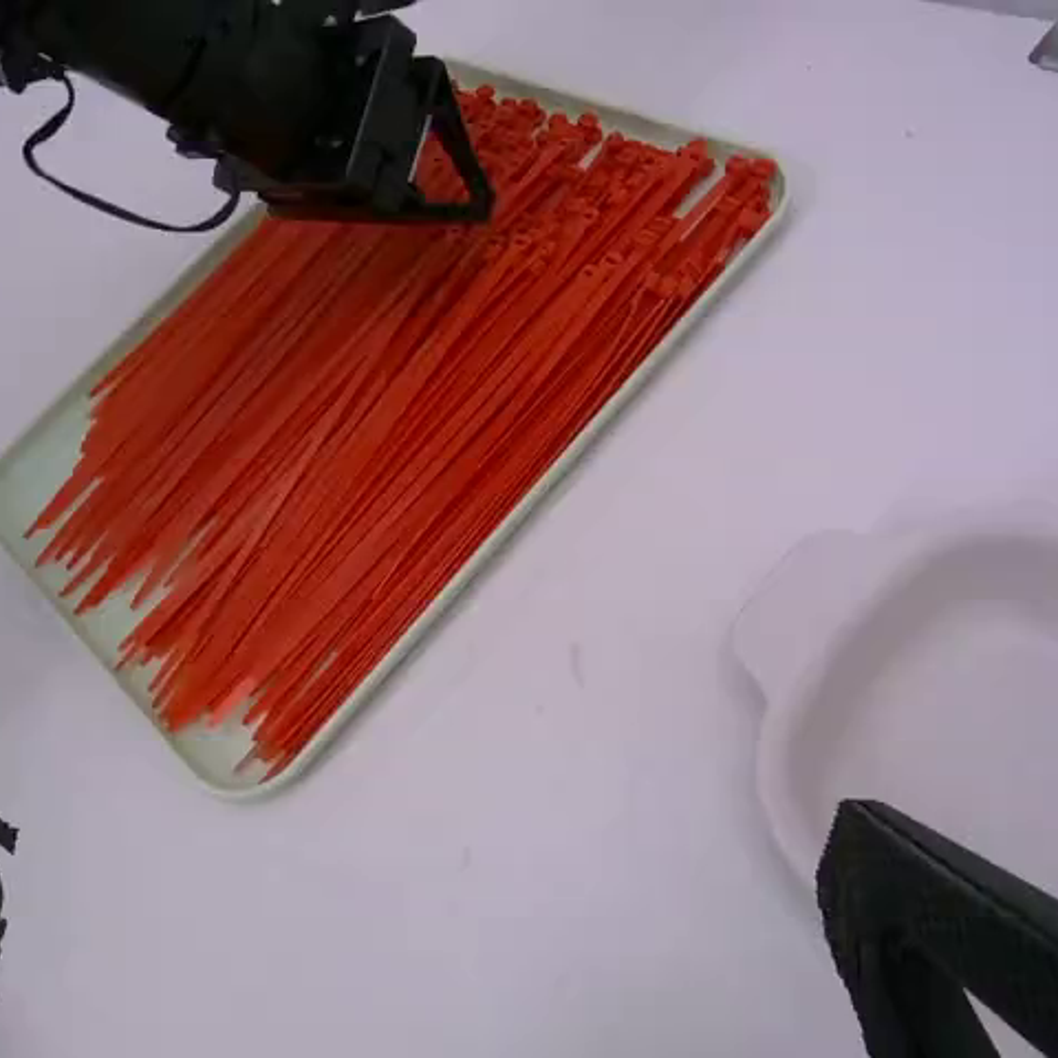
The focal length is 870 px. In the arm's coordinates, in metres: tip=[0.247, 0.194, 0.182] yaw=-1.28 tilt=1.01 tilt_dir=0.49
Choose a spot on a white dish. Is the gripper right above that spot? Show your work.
White dish: pixel (929, 662)
Where the gripper would land: (630, 975)
Offset right in the image ≈ 0.110 m
Offset up in the image ≈ 0.089 m
Image right, in the arm's axes = (cos(yaw), sin(yaw)) = (cos(-1.28), sin(-1.28)) = (0.287, -0.958)
Image up, in the arm's axes = (-sin(yaw), cos(yaw)) = (0.958, 0.287)
Move = offset right * image right + offset up * image up = 0.110 * (0.287, -0.958) + 0.089 * (0.958, 0.287) = (0.117, -0.080) m
New position = tip + move = (0.247, 0.194) + (0.117, -0.080) = (0.364, 0.114) m
Length of the move = sqrt(0.117^2 + (-0.080)^2) = 0.142 m
Lined up (within 0.02 m)? 0.142 >= 0.02, so no
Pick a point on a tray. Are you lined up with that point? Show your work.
Tray: pixel (34, 468)
Where the gripper would land: (630, 975)
Offset right in the image ≈ -0.279 m
Offset up in the image ≈ 0.248 m
Image right, in the arm's axes = (cos(yaw), sin(yaw)) = (cos(-1.28), sin(-1.28)) = (0.287, -0.958)
Image up, in the arm's axes = (-sin(yaw), cos(yaw)) = (0.958, 0.287)
Move = offset right * image right + offset up * image up = -0.279 * (0.287, -0.958) + 0.248 * (0.958, 0.287) = (0.158, 0.338) m
New position = tip + move = (0.247, 0.194) + (0.158, 0.338) = (0.405, 0.532) m
Length of the move = sqrt(0.158^2 + 0.338^2) = 0.373 m
Lined up (within 0.02 m)? 0.373 >= 0.02, so no
